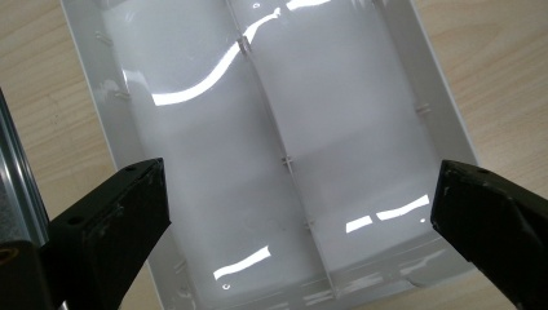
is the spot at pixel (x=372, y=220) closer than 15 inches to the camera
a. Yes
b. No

a

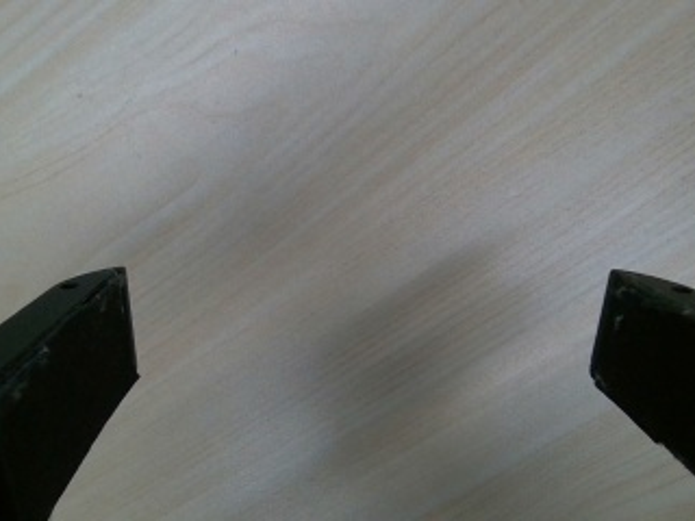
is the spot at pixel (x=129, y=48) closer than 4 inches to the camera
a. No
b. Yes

a

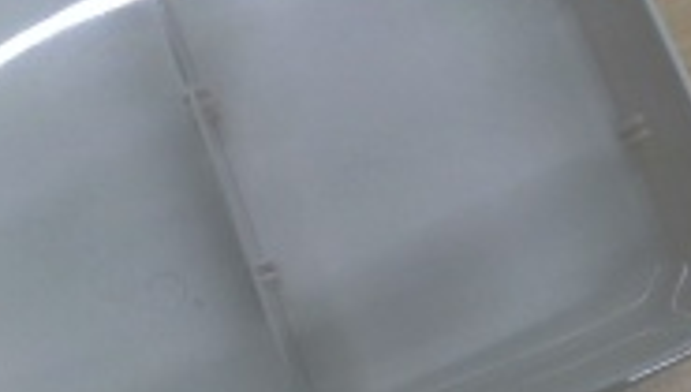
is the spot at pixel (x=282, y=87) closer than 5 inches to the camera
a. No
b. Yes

a

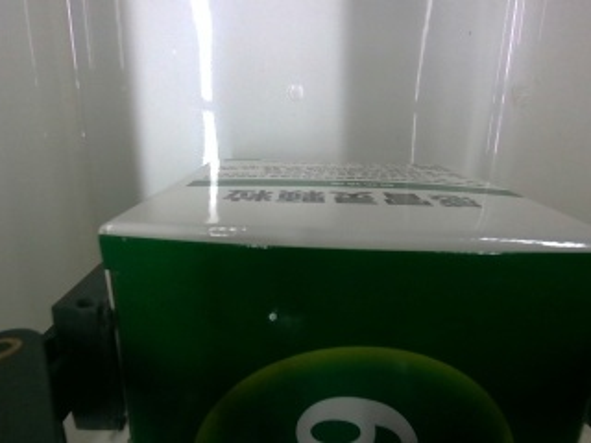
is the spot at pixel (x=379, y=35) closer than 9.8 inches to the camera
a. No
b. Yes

b

